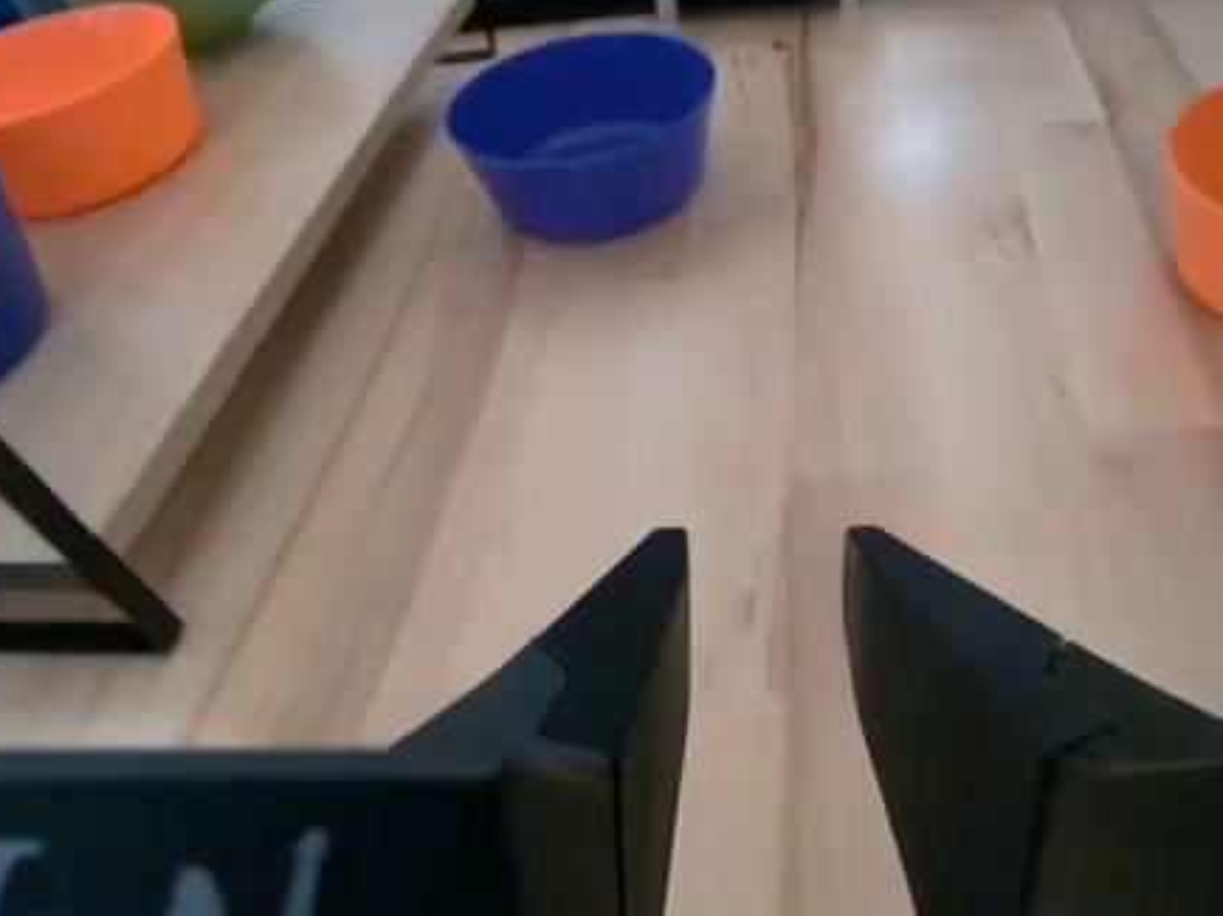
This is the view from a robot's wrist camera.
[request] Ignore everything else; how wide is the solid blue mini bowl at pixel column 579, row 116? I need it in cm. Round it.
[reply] Around 11 centimeters.
